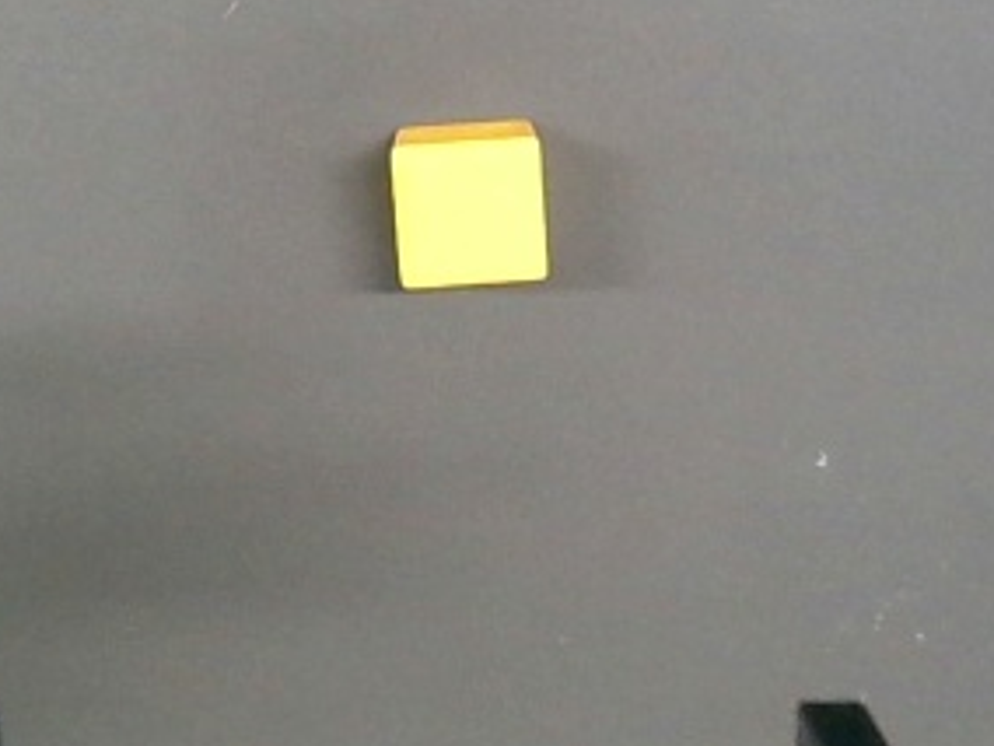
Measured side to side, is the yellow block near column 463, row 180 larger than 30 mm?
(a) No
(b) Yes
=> b
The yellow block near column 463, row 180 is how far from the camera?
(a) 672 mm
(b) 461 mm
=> b
